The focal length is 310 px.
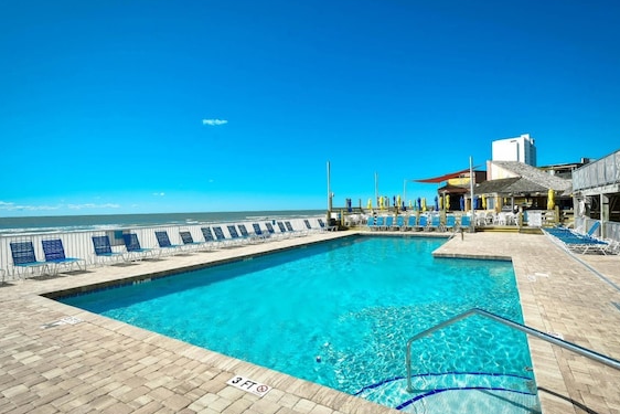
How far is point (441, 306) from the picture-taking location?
6.28 metres

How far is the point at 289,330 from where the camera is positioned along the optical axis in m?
5.49

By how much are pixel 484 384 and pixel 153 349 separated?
379cm

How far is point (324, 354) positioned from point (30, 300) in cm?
535

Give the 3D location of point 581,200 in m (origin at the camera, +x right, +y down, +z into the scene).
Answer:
(11.77, -0.27, 13.26)

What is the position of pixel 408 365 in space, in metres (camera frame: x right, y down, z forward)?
(1.04, 1.67, 3.27)

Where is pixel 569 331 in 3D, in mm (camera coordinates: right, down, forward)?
(3085, 1482, 3643)

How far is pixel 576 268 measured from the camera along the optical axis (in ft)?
23.4

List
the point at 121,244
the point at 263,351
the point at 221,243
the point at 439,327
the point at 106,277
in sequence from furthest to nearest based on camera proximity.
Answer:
the point at 221,243 → the point at 121,244 → the point at 106,277 → the point at 263,351 → the point at 439,327

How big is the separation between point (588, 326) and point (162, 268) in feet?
29.2

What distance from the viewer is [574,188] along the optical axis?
14.1 meters

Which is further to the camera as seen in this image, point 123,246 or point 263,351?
point 123,246

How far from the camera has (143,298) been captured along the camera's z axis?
7145 millimetres

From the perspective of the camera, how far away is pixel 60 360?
330 cm

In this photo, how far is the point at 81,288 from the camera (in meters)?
6.85

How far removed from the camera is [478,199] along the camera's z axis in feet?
86.9

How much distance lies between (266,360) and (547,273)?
6337mm

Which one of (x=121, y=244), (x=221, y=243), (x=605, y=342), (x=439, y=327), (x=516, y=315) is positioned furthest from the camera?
(x=221, y=243)

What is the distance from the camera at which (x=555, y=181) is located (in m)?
18.9

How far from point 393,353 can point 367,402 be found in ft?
7.43

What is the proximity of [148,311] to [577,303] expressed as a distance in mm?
7586

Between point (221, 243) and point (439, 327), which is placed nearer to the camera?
point (439, 327)

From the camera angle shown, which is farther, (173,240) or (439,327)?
(173,240)
